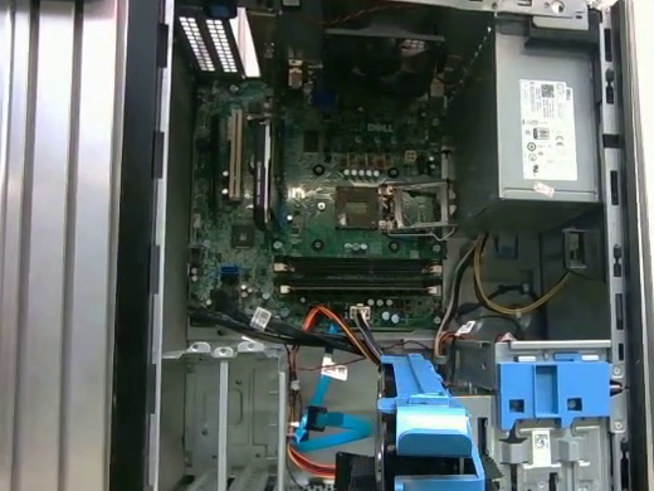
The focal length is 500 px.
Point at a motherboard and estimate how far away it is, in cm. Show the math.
Pixel: (322, 198)
Edge pixels: (192, 188), (450, 204)
Size in pixels = √((450 - 192)² + (204 - 188)²) = 258 px
Physical size ≈ 24.7 cm
Depth = focal length · physical size / size in pixels = 500 · 24.7 / 258 = 47.9 cm
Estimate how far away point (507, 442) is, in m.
0.346
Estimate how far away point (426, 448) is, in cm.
11.8
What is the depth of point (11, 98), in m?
0.480
